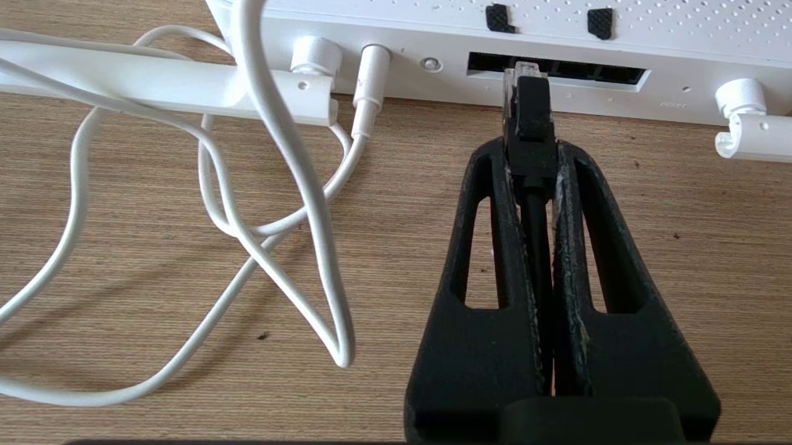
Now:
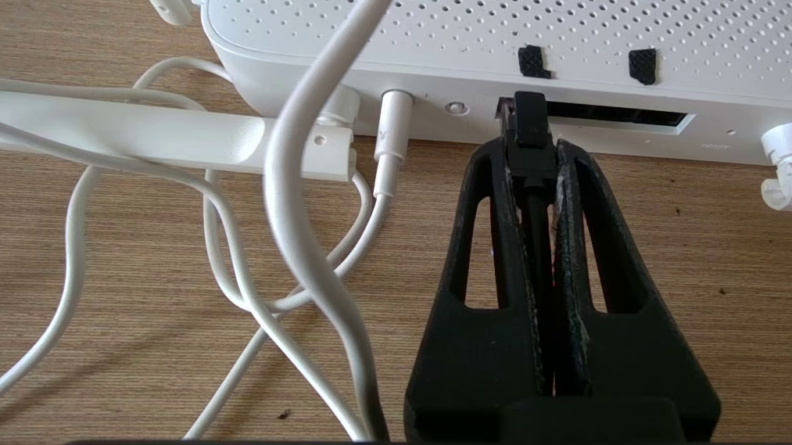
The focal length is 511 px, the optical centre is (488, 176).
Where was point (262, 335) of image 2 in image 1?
[251, 264]
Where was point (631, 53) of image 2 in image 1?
[589, 12]
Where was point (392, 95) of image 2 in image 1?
[370, 49]
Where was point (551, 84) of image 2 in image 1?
[515, 38]
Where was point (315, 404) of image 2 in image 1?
[292, 327]
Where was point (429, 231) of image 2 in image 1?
[403, 178]
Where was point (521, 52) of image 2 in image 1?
[488, 9]
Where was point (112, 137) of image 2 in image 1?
[111, 82]
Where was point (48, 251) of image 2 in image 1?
[49, 190]
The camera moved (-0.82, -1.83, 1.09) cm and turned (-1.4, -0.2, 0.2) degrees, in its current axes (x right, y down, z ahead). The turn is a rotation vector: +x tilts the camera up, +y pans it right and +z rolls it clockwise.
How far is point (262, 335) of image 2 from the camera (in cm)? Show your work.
In image 1: (251, 264)
Lens distortion: small
Corrected for the turn = (251, 264) rotated by (1.4, 0.2, -0.2) degrees = (254, 252)
Shift in y = 252 − 335 = -83 px
Pixels from centre = 252 − 176 = 76 px
Depth = (focal length × move down − pixels from centre × move ahead) ÷ shift = (511 × (-1.83) − 76 × 1.09) ÷ (-83) = (-935.13 − 82.84) ÷ (-83) = -1017.97 ÷ (-83) = 12.3 cm
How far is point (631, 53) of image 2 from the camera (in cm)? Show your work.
In image 1: (589, 12)
Lens distortion: small
Corrected for the turn = (589, 12) rotated by (1.4, 0.2, -0.2) degrees = (591, -2)
Shift in y = -2 − 53 = -55 px
Pixels from centre = -2 − 176 = -178 px
Depth = (focal length × move down − pixels from centre × move ahead) ÷ shift = (511 × (-1.83) − (-178) × 1.09) ÷ (-55) = (-935.13 − (-194.02)) ÷ (-55) = -741.11 ÷ (-55) = 13.5 cm
